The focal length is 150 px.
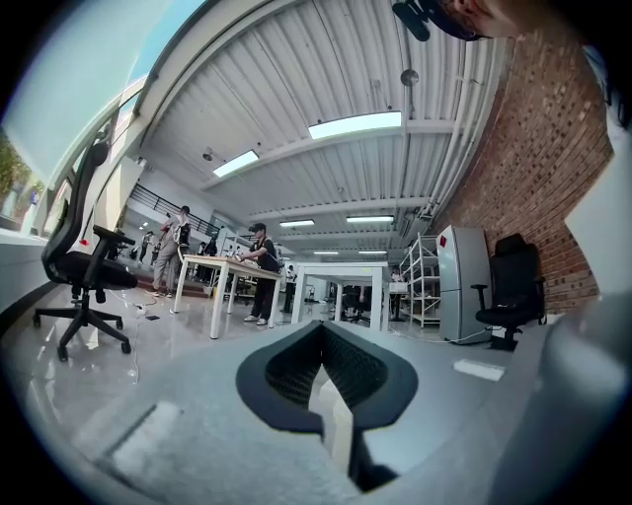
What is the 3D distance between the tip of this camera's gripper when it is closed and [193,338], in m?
1.468

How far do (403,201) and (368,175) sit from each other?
3.689ft

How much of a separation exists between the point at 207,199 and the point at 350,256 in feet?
16.339

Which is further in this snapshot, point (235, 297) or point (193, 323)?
point (235, 297)

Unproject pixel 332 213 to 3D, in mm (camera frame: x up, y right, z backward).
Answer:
(975, 384, -4123)

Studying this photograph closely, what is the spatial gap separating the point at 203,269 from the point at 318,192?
3.897 m

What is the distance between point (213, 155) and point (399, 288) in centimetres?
517.6

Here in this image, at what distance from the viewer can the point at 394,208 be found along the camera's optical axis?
3321 millimetres

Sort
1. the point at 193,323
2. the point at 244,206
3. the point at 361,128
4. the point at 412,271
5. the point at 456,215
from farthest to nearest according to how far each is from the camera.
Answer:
the point at 244,206 > the point at 412,271 > the point at 456,215 > the point at 361,128 > the point at 193,323

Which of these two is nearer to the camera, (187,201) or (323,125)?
(323,125)

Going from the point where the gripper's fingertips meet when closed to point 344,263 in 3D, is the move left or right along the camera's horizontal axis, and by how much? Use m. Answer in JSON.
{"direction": "right", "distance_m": 0.139}

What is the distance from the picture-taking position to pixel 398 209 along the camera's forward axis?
356.2 centimetres

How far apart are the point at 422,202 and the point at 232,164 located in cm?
396.2

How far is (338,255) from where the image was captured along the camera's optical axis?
5.184 meters

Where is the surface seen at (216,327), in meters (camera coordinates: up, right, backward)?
(-0.686, -0.871, -1.047)

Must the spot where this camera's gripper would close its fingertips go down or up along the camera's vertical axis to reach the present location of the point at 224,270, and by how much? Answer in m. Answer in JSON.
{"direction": "down", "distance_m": 0.147}

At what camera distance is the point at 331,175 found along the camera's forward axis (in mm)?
2830

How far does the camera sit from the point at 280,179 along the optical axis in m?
3.074

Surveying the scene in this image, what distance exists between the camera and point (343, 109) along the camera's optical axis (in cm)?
156.6

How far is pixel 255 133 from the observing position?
1984mm

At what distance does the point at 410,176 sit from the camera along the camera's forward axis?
2507mm

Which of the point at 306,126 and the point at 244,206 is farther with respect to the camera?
the point at 244,206

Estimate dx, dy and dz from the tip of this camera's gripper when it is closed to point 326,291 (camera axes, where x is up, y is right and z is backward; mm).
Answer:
(-1361, 245, -4642)

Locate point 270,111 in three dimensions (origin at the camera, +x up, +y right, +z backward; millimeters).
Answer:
(1952, -693, -1640)

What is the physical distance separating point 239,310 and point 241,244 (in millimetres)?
2526

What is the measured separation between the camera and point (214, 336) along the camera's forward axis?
3.366 ft

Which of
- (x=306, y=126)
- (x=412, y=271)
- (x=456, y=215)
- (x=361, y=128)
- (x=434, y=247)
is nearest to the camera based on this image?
(x=361, y=128)
